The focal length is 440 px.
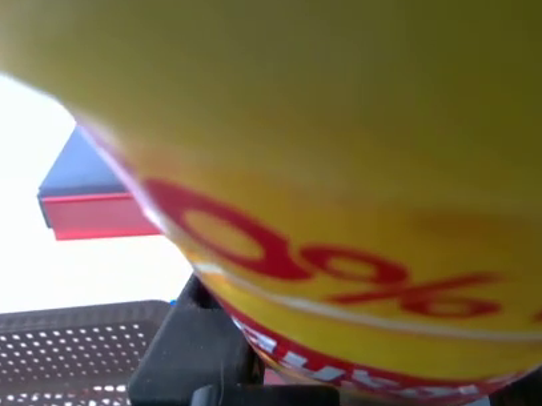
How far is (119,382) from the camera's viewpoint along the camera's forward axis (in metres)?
0.385

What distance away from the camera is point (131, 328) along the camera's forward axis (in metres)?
0.348

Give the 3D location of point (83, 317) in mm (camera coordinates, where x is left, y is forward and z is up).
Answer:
(140, 354, -86)

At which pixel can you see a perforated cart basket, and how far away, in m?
[24,342], 0.365 m

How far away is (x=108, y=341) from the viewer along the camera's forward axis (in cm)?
35.9

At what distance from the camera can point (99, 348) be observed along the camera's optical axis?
14.37 inches

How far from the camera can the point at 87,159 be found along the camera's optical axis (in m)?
0.404

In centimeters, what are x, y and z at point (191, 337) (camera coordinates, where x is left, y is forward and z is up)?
(1.4, 8.1, -2.4)

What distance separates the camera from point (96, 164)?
0.398 metres

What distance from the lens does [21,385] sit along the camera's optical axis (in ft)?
1.283

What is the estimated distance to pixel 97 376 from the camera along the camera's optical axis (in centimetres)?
38.3
